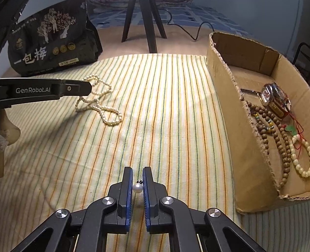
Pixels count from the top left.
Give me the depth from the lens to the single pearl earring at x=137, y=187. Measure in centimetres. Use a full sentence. From where the picture was taken, the single pearl earring at x=137, y=187 is about 11.7 centimetres away.
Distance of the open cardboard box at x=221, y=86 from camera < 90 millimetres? Nope.
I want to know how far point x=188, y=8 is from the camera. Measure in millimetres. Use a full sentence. Point x=188, y=8 sits 824 millimetres from the camera.
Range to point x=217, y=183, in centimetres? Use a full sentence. The z-distance from the camera to point x=217, y=183 is 12.8 centimetres.
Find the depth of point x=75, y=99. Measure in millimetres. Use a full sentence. In this image, the depth of point x=75, y=99 is roughly 200 millimetres.
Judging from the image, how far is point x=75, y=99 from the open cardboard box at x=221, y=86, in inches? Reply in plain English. Straight-line distance, point x=75, y=99 to the open cardboard box at x=221, y=86: 7.9 inches.
